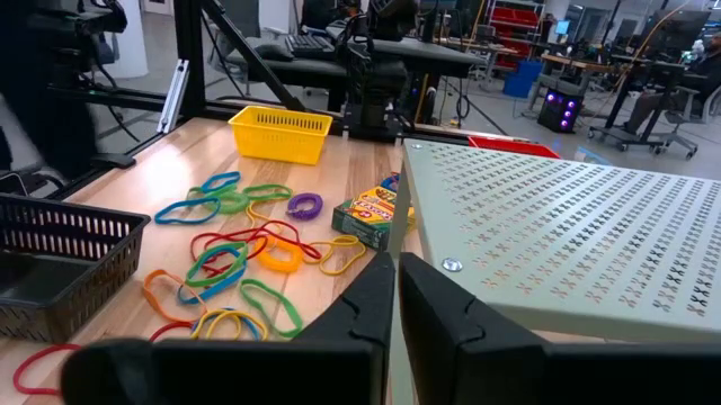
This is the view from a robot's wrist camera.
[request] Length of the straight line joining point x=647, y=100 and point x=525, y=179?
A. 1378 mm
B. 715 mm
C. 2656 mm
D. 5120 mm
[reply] D
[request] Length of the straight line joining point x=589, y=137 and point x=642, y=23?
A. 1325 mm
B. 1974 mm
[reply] A
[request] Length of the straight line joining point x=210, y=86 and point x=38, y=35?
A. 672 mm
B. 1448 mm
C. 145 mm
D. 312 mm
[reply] D
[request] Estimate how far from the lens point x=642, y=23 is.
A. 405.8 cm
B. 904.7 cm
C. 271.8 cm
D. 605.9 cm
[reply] A
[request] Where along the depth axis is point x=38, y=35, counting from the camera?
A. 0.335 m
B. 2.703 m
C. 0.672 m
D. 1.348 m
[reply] C
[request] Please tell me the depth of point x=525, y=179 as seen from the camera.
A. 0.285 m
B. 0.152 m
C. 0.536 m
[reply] A
